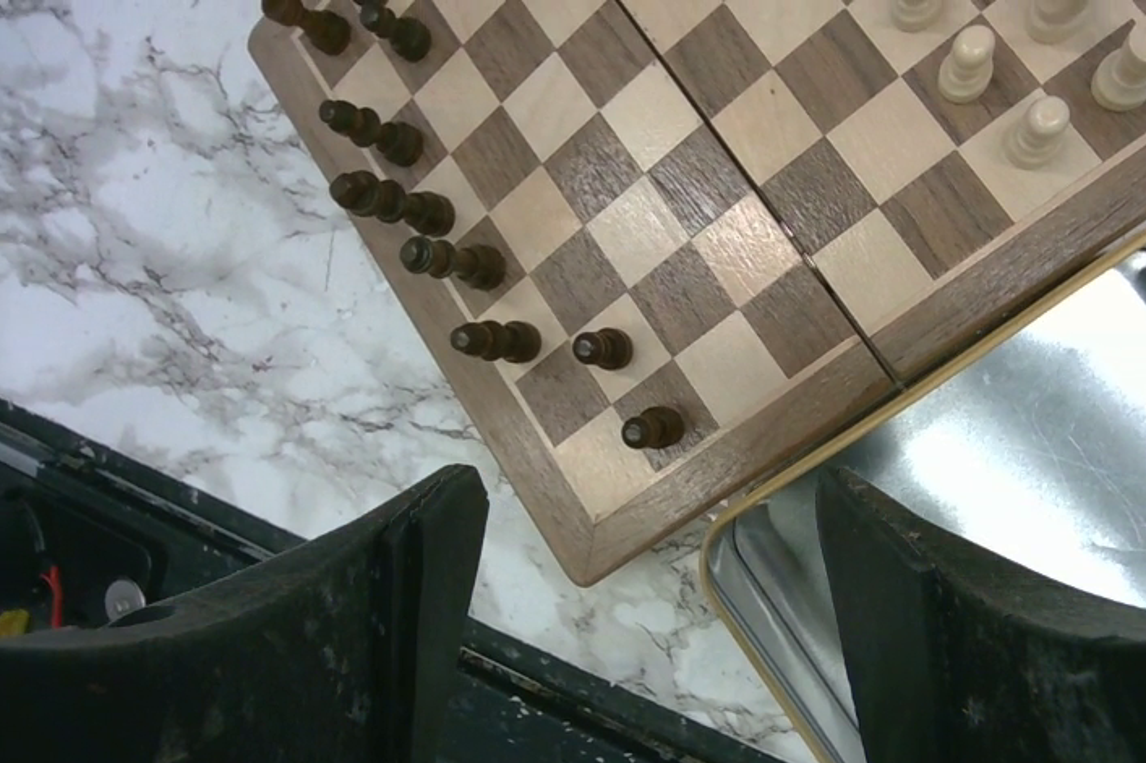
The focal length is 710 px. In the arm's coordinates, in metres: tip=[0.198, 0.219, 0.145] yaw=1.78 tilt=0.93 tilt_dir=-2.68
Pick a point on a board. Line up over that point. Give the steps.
Board: at (712, 166)
Where the gripper would land: (752, 449)
Gap right in the image ≈ -0.012 m
Gap up in the image ≈ 0.101 m
Image right, in the arm's axes = (cos(yaw), sin(yaw)) = (cos(1.78), sin(1.78)) = (-0.208, 0.978)
Image up, in the arm's axes = (-sin(yaw), cos(yaw)) = (-0.978, -0.208)
Move = gap right · image right + gap up · image up = -0.012 · (-0.208, 0.978) + 0.101 · (-0.978, -0.208) = (-0.096, -0.033) m
Target = tip + move = (0.198, 0.219) + (-0.096, -0.033) = (0.102, 0.186) m
Length of the move = √((-0.096)² + (-0.033)²) = 0.102 m
Lined up before moving (within 0.02 m)? 0.102 ≥ 0.02, so no
